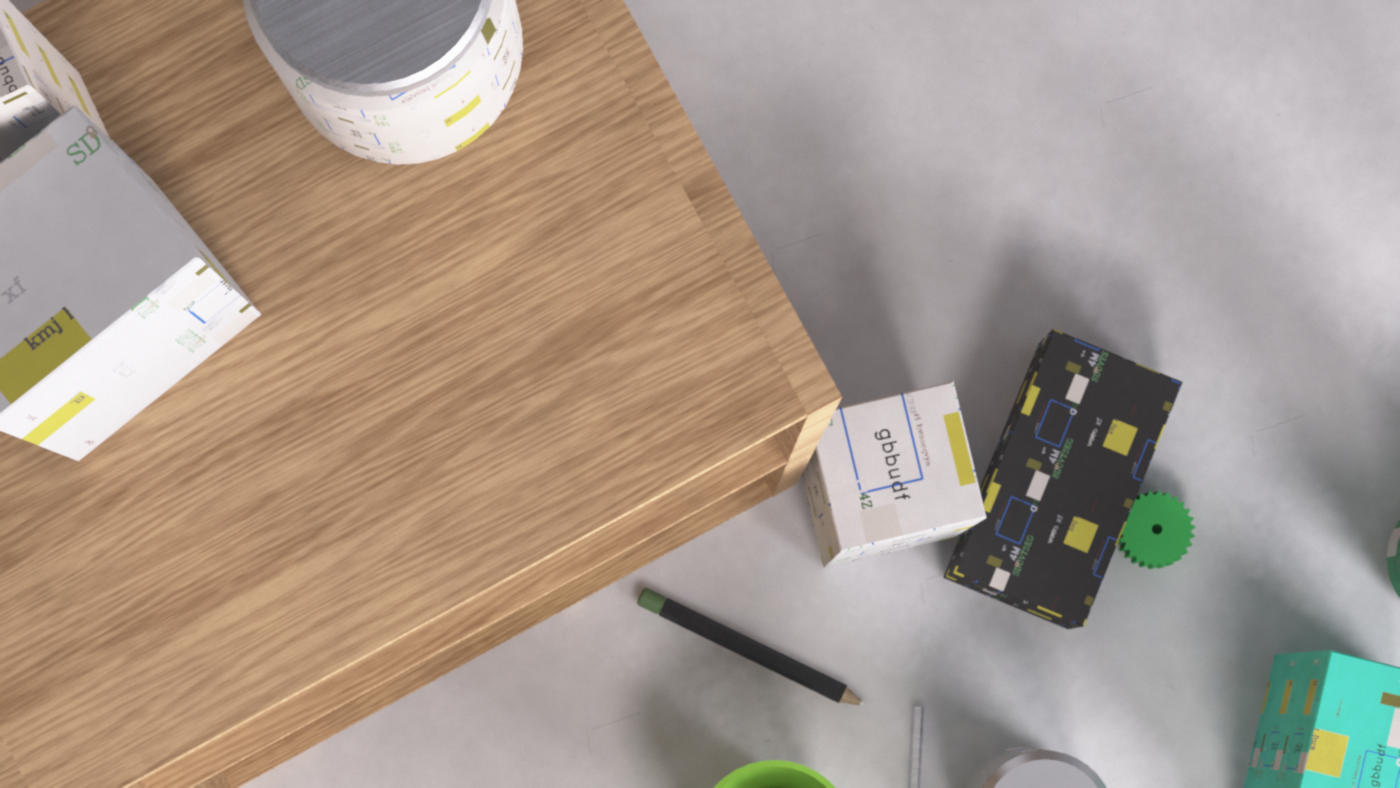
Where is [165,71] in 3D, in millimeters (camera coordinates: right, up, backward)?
(-192, 116, -1320)

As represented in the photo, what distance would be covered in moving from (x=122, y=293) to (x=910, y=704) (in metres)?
0.774

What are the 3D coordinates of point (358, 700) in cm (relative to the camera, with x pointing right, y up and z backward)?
(-16.9, -15.2, -182.4)

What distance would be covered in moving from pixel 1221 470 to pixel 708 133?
0.309 metres

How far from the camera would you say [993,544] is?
1.769 m

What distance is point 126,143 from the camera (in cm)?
131.8

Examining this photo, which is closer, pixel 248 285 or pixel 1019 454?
pixel 248 285

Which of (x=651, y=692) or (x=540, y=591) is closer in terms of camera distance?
(x=540, y=591)

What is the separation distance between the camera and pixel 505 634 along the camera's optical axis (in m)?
1.827

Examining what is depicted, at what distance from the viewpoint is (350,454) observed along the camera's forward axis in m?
1.309

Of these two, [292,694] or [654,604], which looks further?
[654,604]

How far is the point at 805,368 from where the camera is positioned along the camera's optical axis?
4.304 feet

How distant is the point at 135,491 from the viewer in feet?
4.291

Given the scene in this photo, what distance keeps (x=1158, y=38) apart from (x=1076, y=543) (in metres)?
0.275

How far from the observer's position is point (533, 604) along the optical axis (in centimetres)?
182.8

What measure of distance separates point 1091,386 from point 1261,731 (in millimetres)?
198

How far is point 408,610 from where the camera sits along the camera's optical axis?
1.305 m
